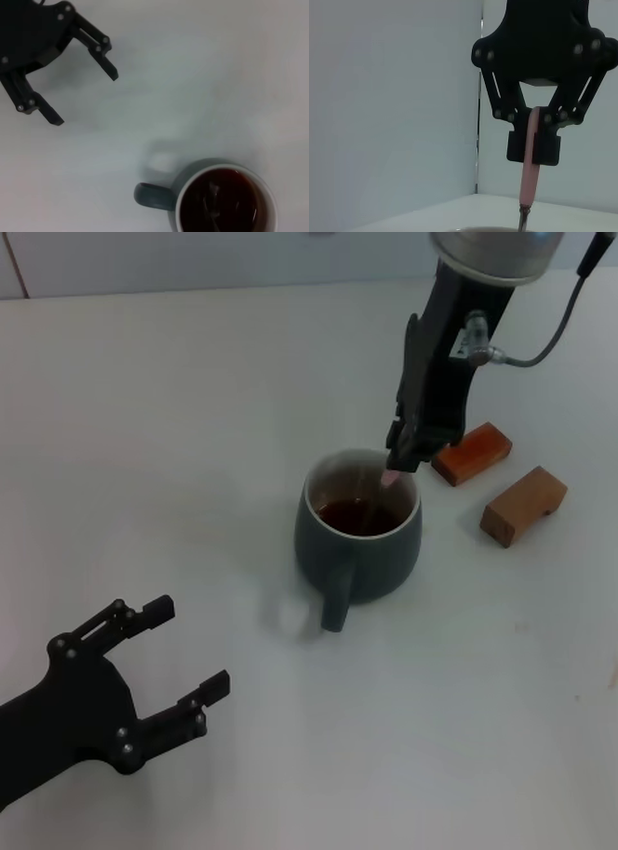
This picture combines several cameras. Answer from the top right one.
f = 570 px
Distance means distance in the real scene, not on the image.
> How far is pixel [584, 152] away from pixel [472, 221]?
22.6 cm.
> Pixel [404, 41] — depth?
77.7 cm.
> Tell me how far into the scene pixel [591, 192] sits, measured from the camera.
87.2 cm.
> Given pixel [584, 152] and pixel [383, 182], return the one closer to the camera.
Pixel [383, 182].
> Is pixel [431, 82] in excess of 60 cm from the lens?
Yes.
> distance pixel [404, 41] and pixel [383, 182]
19.4 cm.
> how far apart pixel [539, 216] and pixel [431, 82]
25.1 cm.
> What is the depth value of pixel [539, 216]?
81.1 cm.
